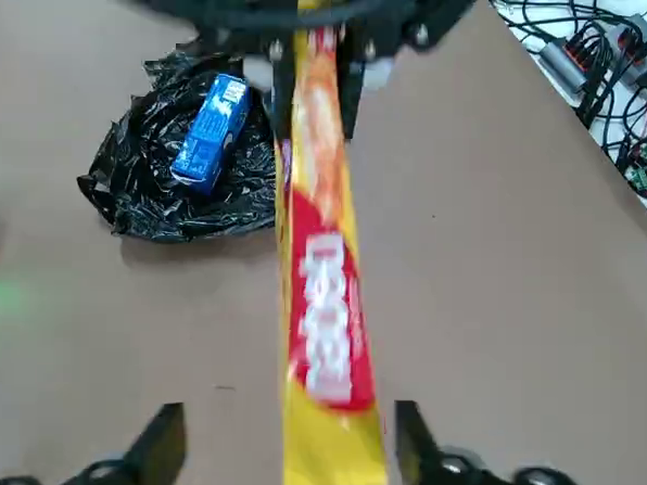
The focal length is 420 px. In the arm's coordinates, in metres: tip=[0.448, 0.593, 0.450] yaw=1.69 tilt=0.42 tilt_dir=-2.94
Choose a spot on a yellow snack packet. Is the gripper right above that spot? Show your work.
Yellow snack packet: pixel (332, 436)
Spot straight below the gripper: (293, 409)
Error right in the image ≈ 0.014 m
Error up in the image ≈ -0.007 m
Image right, in the arm's axes = (cos(yaw), sin(yaw)) = (cos(1.69), sin(1.69)) = (-0.119, 0.993)
Image up, in the arm's axes = (-sin(yaw), cos(yaw)) = (-0.993, -0.119)
Move = error right × image right + error up × image up = 0.014 × (-0.119, 0.993) + (-0.007) × (-0.993, -0.119) = (0.005, 0.015) m
Target = tip + move = (0.448, 0.593) + (0.005, 0.015) = (0.453, 0.608) m
Distance to move = √(0.005² + 0.015²) = 0.016 m
Lined up (within 0.02 m)? 0.016 < 0.02, so yes
